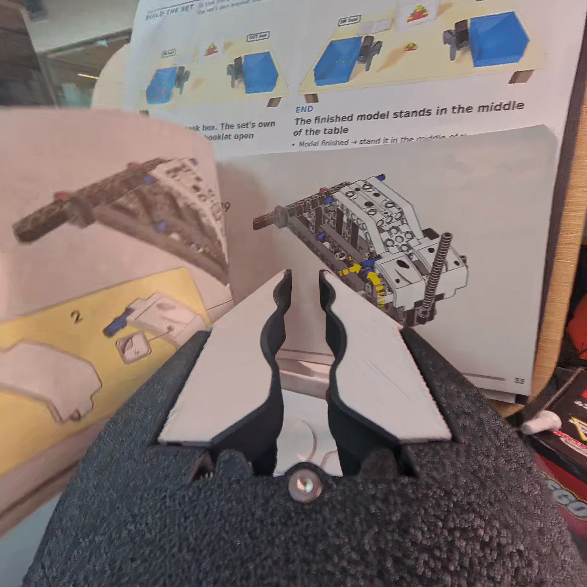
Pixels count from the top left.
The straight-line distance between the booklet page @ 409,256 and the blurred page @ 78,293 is 14 cm.
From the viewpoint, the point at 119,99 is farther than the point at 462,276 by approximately 10 cm.
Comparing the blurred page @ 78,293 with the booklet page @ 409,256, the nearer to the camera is the blurred page.
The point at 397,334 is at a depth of 9 cm.
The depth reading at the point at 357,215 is 16 cm.
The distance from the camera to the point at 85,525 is 5 cm.
